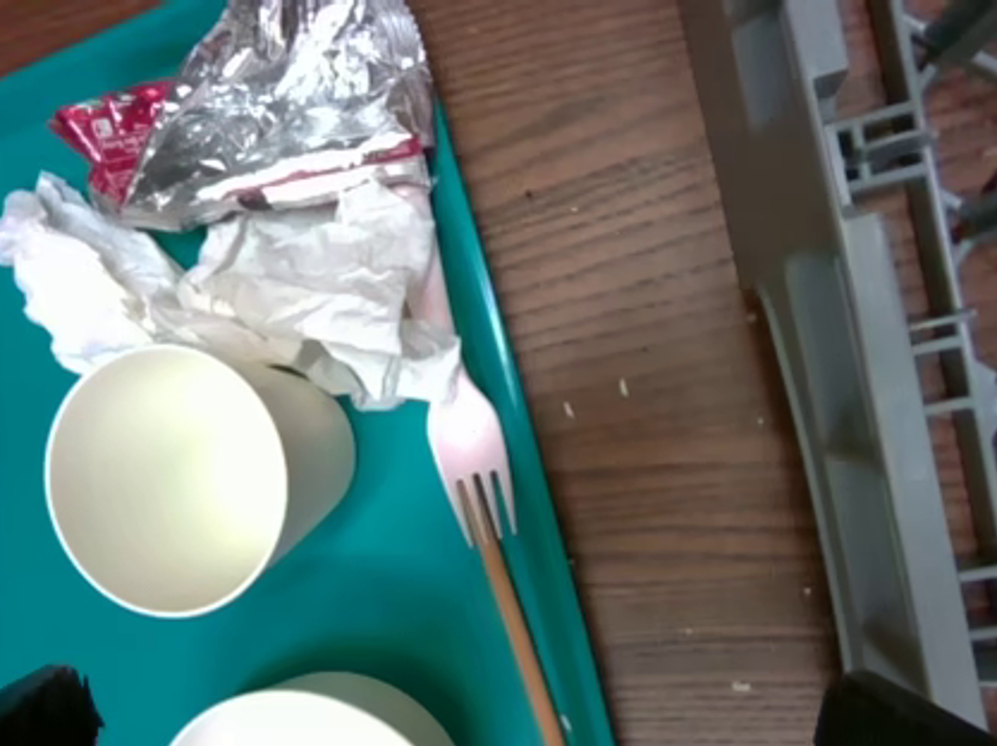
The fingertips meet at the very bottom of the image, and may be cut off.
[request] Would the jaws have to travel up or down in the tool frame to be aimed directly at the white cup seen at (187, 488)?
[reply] Down
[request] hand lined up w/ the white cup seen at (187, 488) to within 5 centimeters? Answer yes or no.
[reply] No
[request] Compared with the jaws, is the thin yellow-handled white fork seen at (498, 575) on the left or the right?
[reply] Right
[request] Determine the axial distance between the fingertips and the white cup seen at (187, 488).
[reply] Roughly 16.2 centimeters
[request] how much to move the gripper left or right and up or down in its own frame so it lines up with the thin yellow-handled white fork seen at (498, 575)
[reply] Right 1.4 centimeters, down 9.1 centimeters
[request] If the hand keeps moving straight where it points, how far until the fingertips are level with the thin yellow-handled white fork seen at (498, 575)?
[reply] Roughly 15.8 centimeters
